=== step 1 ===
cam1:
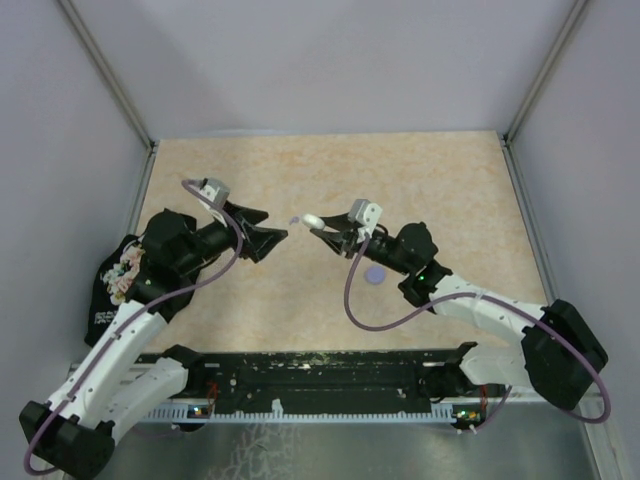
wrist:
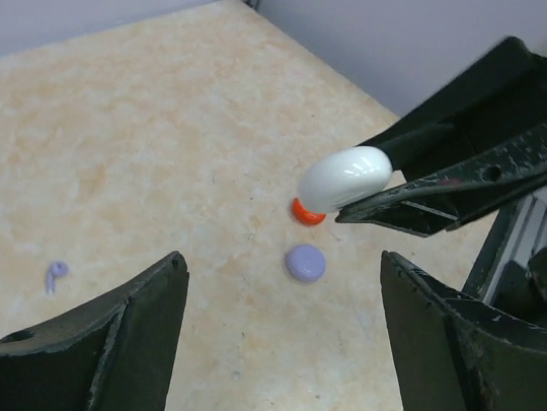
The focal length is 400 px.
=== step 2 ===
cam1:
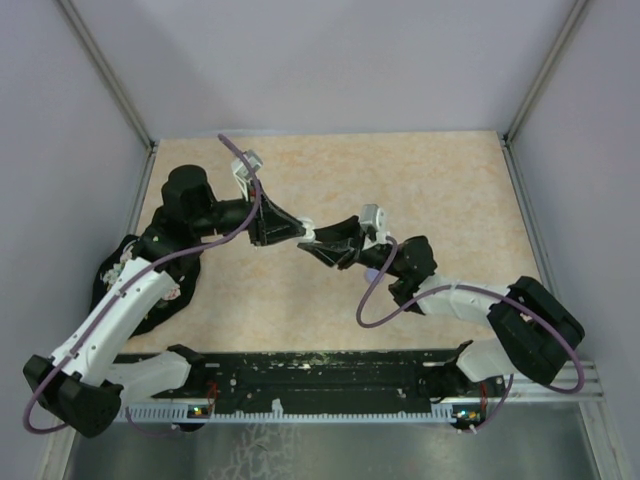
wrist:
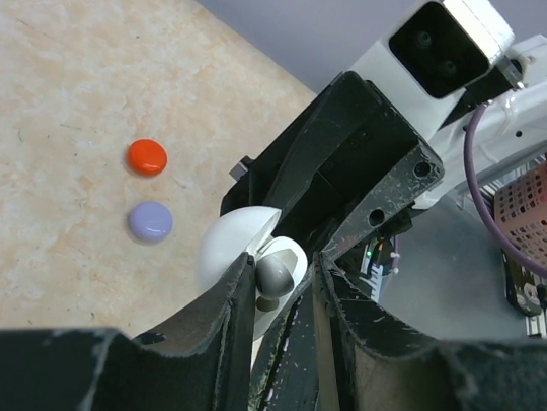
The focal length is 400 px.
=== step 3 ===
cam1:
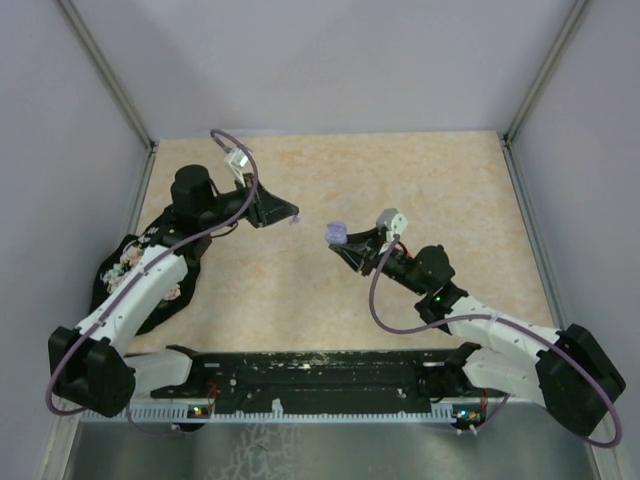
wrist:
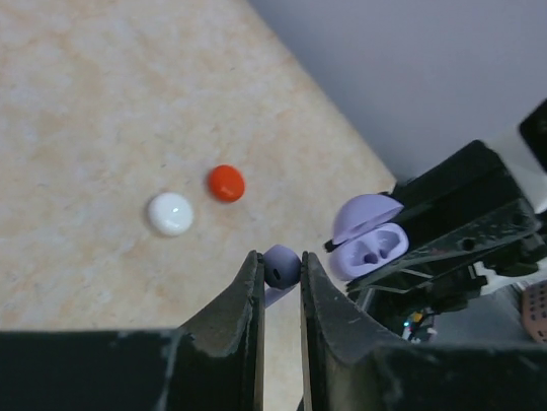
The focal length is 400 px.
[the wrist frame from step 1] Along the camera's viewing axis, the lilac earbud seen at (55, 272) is 40 cm out.
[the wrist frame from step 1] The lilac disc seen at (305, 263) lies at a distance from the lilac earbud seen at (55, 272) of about 27 cm.
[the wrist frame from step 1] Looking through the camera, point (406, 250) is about 58 cm away.
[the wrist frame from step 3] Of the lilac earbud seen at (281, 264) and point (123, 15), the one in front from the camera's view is the lilac earbud seen at (281, 264).
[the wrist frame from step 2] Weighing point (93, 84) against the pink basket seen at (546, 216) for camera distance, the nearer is point (93, 84).
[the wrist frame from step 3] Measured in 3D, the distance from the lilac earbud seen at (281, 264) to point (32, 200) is 32 cm.
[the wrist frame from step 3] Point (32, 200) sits 37 cm from the camera.
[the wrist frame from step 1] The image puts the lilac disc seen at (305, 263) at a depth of 48 cm.
